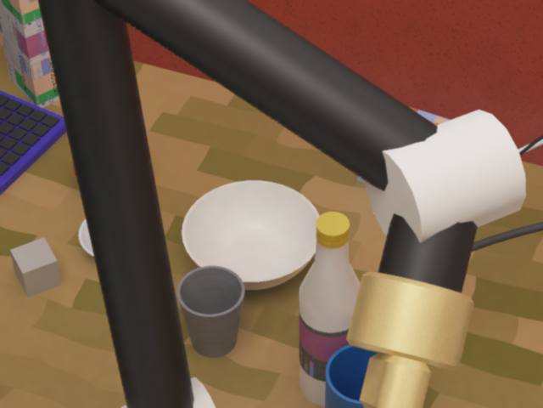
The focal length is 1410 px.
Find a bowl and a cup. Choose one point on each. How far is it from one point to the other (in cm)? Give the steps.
Bowl: pixel (252, 231), depth ~ 157.0 cm
Cup: pixel (211, 299), depth ~ 146.1 cm
Difference in the image plane ~ 7.9 cm
Depth difference = 157.0 - 146.1 = 10.9 cm
Total distance = sqrt(difference in the image plane**2 + depth difference**2) = sqrt(7.9**2 + 10.9**2) = 13.5 cm
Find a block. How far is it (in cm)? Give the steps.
Pixel: (36, 267)
Opposite edges: (27, 243), (45, 291)
Size in the image = sqrt((45 - 27)**2 + (291 - 243)**2) = 51 px
True size ~ 5.5 cm
Depth = focal length * true size / size in the image = 1410 * 5.5 / 51 = 152.1 cm
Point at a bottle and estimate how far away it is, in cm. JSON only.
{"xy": [326, 303], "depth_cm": 130.3}
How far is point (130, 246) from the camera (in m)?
1.05
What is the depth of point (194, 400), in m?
1.18
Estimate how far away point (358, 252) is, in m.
1.55
